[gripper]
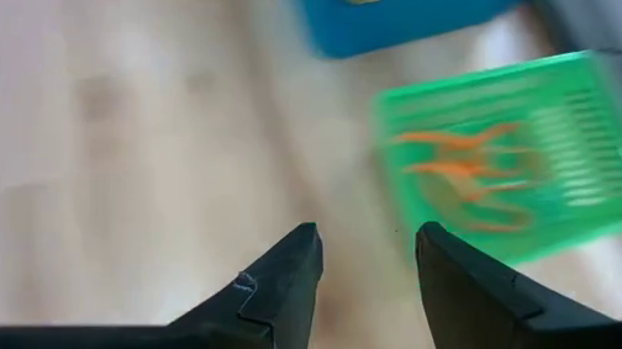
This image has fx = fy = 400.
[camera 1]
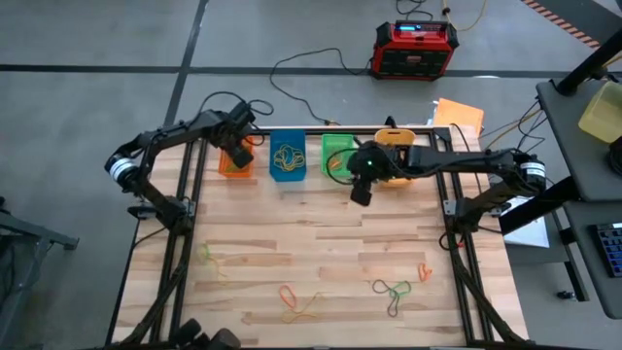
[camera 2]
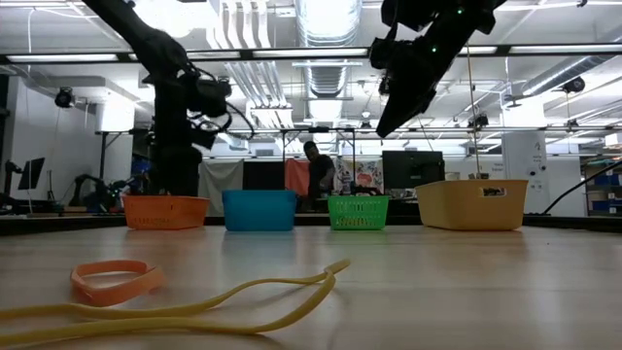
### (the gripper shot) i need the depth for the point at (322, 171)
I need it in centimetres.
It's roughly 27.0 cm from the lens.

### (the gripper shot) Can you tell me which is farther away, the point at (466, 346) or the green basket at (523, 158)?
The green basket at (523, 158), by depth.

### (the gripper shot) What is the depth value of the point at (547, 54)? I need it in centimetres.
Roughly 31.3 cm from the viewpoint.

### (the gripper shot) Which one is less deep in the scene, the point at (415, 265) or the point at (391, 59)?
the point at (415, 265)

